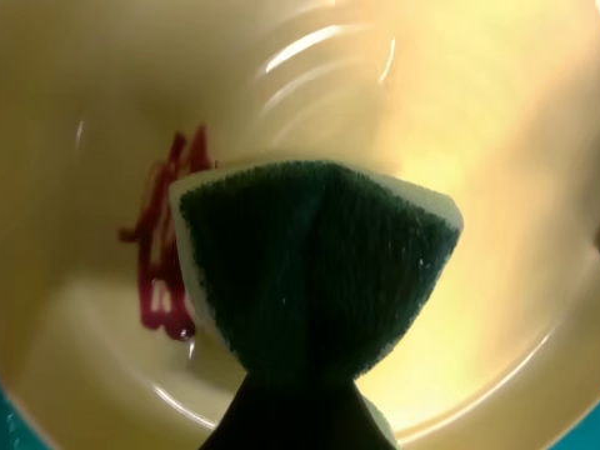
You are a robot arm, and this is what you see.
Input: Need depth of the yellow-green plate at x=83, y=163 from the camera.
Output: It's roughly 8.5 centimeters from the lens.
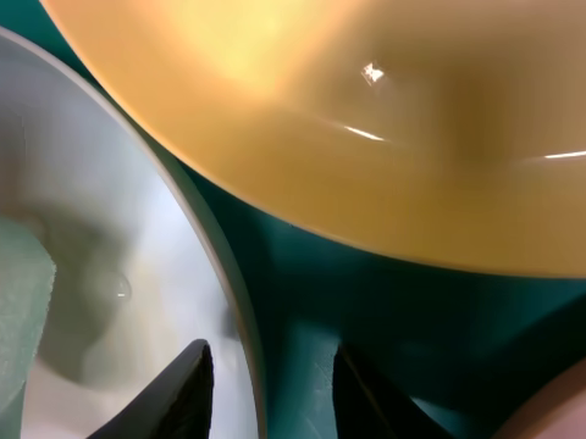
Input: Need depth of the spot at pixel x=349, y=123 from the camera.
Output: It's roughly 8.4 centimeters from the lens.
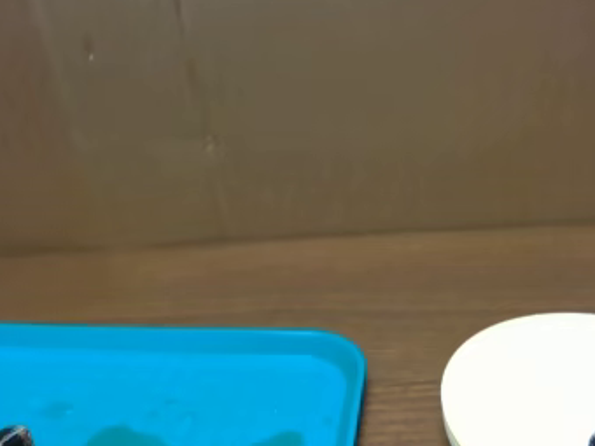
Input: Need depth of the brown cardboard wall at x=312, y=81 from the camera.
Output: It's roughly 56.8 centimeters from the lens.
